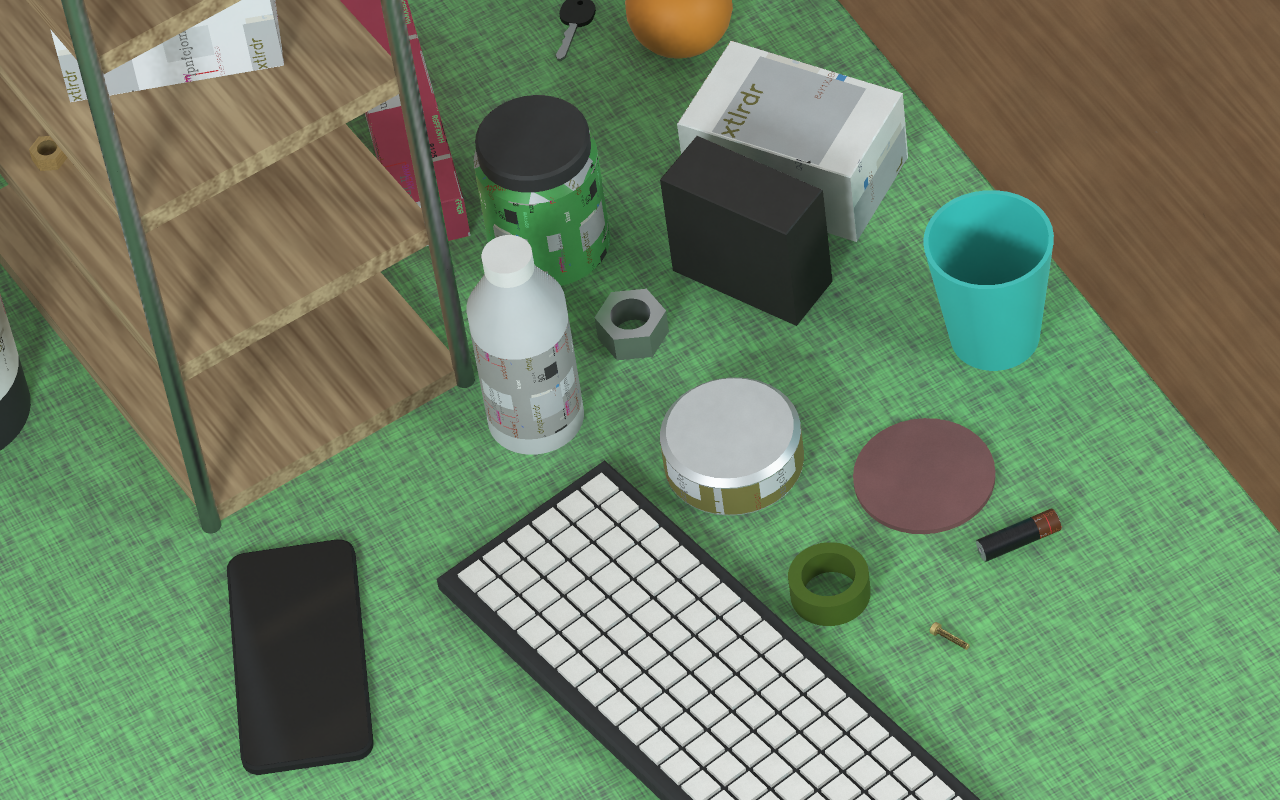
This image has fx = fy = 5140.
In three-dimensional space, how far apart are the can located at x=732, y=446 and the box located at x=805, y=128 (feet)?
roughly 0.8 feet
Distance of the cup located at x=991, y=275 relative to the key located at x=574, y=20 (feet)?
roughly 1.2 feet
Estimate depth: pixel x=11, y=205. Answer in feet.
roughly 10.8 feet
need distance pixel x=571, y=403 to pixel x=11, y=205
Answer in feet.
roughly 1.4 feet
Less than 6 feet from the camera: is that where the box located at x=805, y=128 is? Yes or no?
no
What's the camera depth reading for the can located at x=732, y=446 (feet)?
roughly 10.1 feet
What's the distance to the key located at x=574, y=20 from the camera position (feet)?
roughly 11.0 feet
